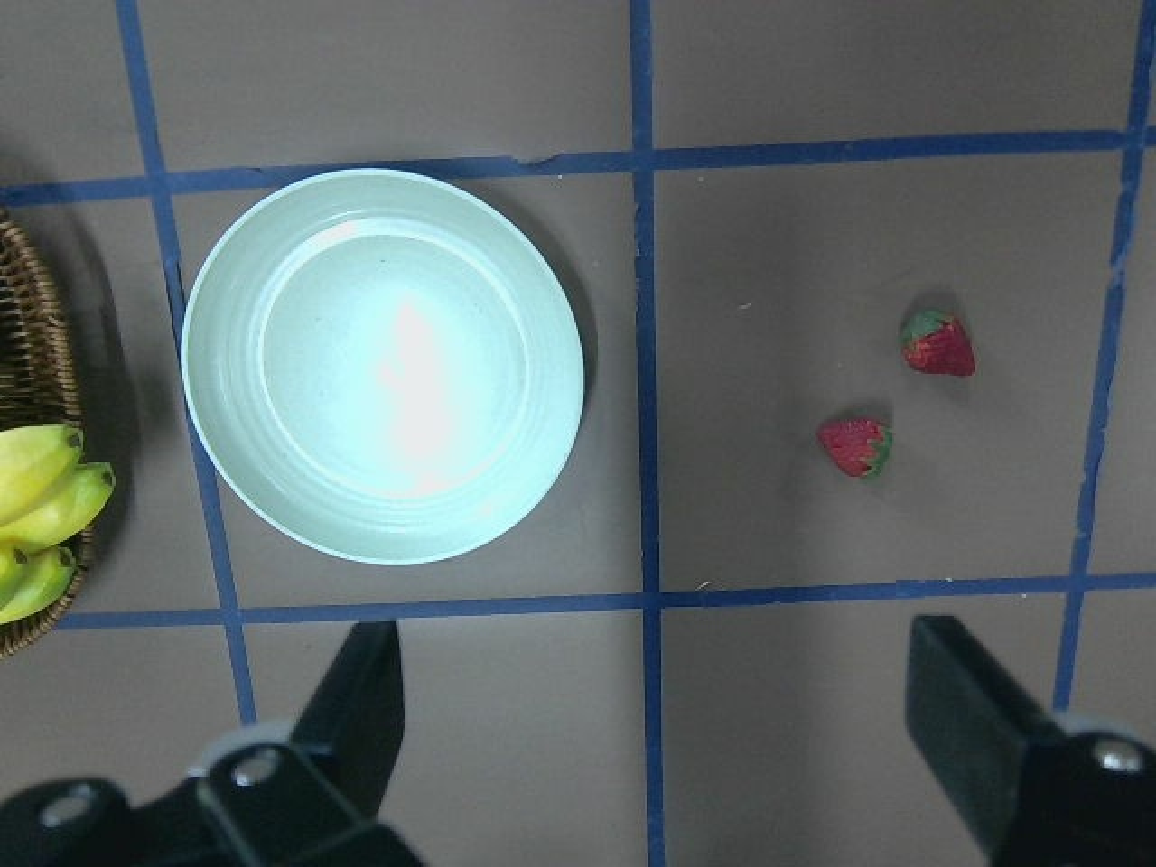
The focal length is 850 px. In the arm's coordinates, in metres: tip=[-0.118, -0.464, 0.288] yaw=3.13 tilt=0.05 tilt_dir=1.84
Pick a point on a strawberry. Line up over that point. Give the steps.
Strawberry: at (857, 443)
Spot straight below the gripper: (618, 363)
Offset right in the image: about 0.119 m
Offset up in the image: about -0.040 m
Image right, in the arm's axes = (cos(yaw), sin(yaw)) = (cos(3.13), sin(3.13)) = (-1.000, 0.012)
Image up, in the arm's axes = (-sin(yaw), cos(yaw)) = (-0.012, -1.000)
Move = offset right * image right + offset up * image up = 0.119 * (-1.000, 0.012) + (-0.040) * (-0.012, -1.000) = (-0.119, 0.041) m
New position = tip + move = (-0.118, -0.464) + (-0.119, 0.041) = (-0.237, -0.423) m
Distance to move = sqrt((-0.119)^2 + 0.041^2) = 0.126 m
Lined up before the move (within 0.02 m)? 0.126 >= 0.02, so no
